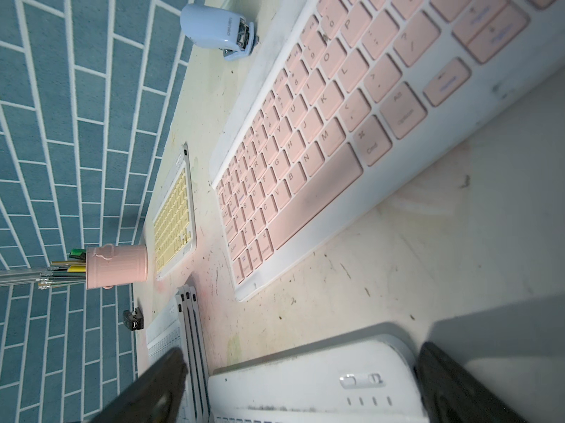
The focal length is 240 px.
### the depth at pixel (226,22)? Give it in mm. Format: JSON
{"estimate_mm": 192}

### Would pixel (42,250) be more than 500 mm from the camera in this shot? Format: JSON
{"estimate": true}

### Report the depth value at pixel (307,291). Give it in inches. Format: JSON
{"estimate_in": 5.9}

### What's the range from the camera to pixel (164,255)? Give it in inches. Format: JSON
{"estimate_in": 17.8}

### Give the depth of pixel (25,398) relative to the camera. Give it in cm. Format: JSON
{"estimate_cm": 65.7}

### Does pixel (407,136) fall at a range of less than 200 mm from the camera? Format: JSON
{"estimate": true}

